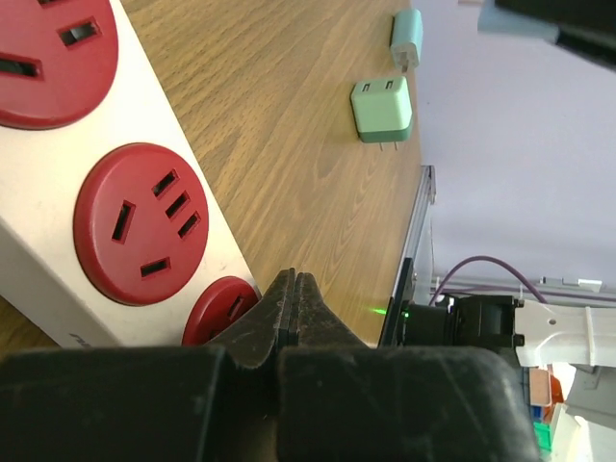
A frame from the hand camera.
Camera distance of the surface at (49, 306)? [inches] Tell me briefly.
The estimated depth of the surface at (49, 306) from the camera is 3.1 in.
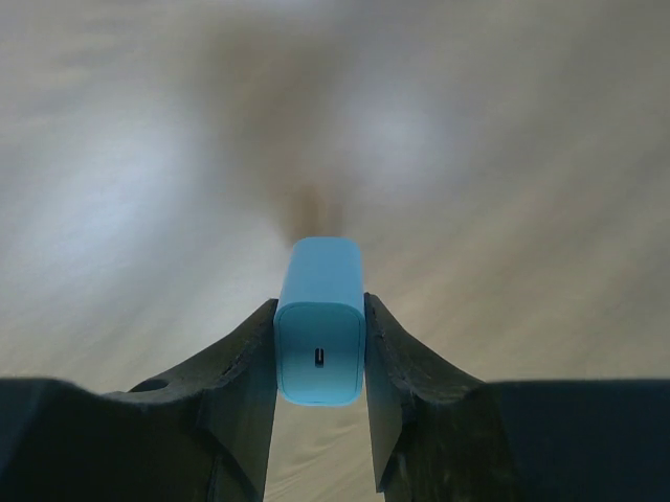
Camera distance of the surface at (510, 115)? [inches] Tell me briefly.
The estimated depth of the surface at (510, 115) from the camera is 7.5 in.
